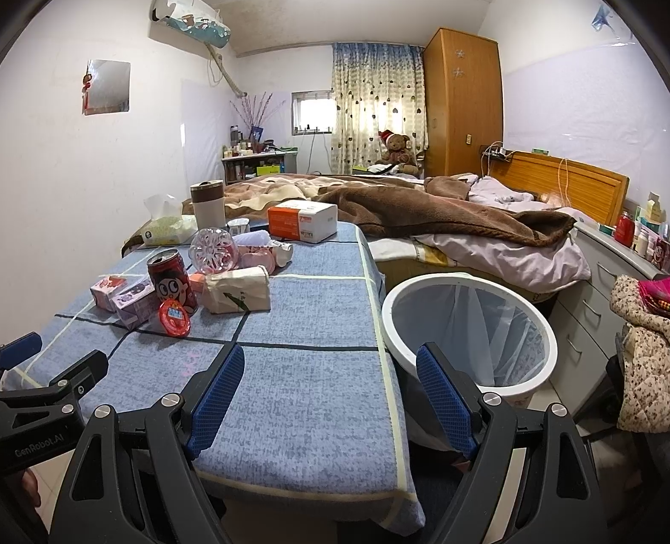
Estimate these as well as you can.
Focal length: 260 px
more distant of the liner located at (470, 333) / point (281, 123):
Point (281, 123).
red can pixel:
(171, 282)
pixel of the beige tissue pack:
(237, 289)
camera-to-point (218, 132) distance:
88.3 in.
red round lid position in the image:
(175, 318)
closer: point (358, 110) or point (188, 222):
Point (188, 222).
